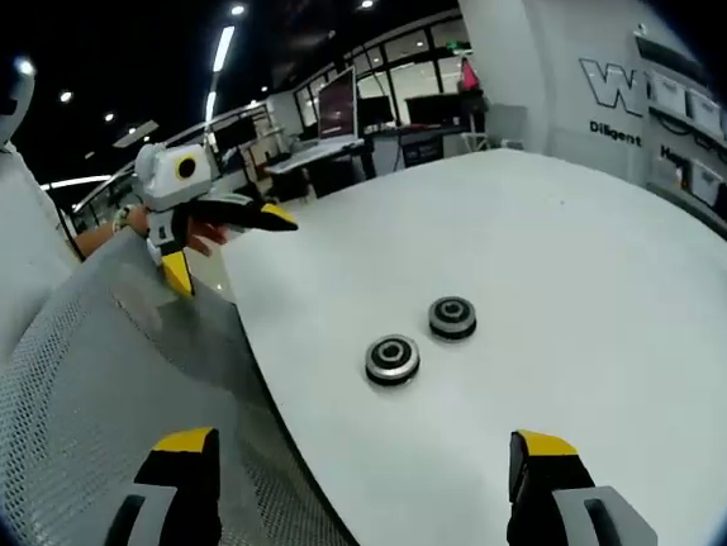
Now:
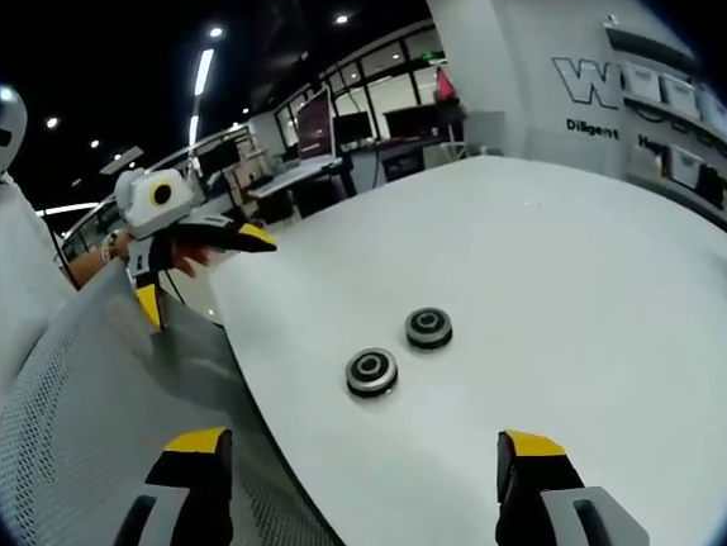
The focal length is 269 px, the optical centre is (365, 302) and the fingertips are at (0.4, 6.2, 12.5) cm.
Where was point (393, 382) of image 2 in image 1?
[414, 371]
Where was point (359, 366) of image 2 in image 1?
[379, 352]
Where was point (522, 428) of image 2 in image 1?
[535, 429]
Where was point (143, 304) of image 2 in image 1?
[172, 271]
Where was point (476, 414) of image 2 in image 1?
[496, 409]
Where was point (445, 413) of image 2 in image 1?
[465, 406]
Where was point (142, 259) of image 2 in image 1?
[164, 229]
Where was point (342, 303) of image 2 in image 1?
[362, 286]
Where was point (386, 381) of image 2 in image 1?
[408, 370]
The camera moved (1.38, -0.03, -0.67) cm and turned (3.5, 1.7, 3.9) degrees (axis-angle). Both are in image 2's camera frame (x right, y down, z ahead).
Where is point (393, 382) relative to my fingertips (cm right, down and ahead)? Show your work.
Match in image 1: (414, 371)
Lens distortion: small
Without the rotation = (414, 371) rotated by (-3.5, -1.7, -3.9) degrees = (412, 385)
Shift in x = 412 - 393 = 19 px
Pixels from centre = 412 - 365 = 47 px
Depth = (focal length · move right - pixels from centre · move ahead) / shift = (269 · 1.38 - 47 · (-0.67)) / 19 = (371.22 - (-31.49)) / 19 = 402.71 / 19 = 21.2 cm
Right of the camera ≈ 2.2 cm
Down from the camera ≈ 6.6 cm
Offset = (right, down, depth) - fingertips = (2.2, 6.6, 21.2) - (0.4, 6.2, 12.5) = (1.8, 0.4, 8.7) cm
Between the fingers? no
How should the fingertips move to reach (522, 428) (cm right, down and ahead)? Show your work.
Match in image 1: (535, 429)
Lens distortion: too large to triangulate
Depth by eye ≈ 15.3 cm
Right of the camera ≈ 11.2 cm
Down from the camera ≈ 9.1 cm
Offset = (right, down, depth) - fingertips = (11.2, 9.1, 15.3) - (0.4, 6.2, 12.5) = (10.8, 2.9, 2.8) cm
Between the fingers? no
